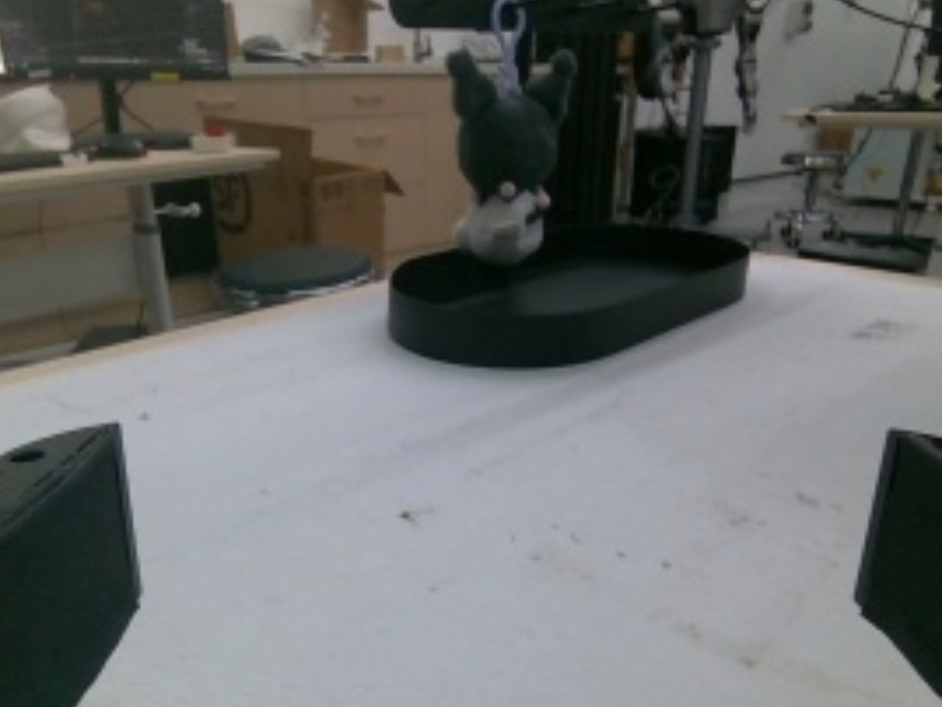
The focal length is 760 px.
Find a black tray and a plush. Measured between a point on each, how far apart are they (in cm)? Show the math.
Black tray: pixel (463, 323), depth ≈ 40.1 cm
Plush: pixel (509, 113), depth ≈ 45.8 cm
Offset across the image ≈ 13.7 cm
Depth offset = 45.8 - 40.1 = 5.7 cm
Total distance = √(offset across the image² + depth offset²) = √(13.7² + 5.7²) = 14.8 cm
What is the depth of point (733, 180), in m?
4.333
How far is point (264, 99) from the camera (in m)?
2.611
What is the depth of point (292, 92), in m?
2.676
